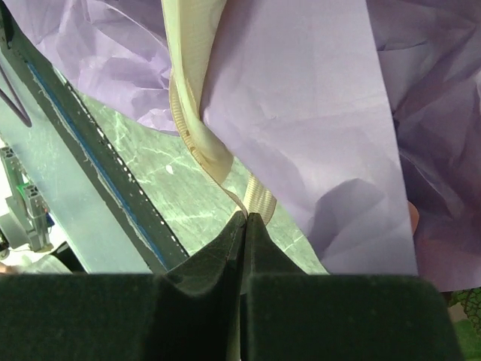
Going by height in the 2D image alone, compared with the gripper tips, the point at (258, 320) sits lower.
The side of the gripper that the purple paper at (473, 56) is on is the right.
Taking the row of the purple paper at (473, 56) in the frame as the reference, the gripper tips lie below it.
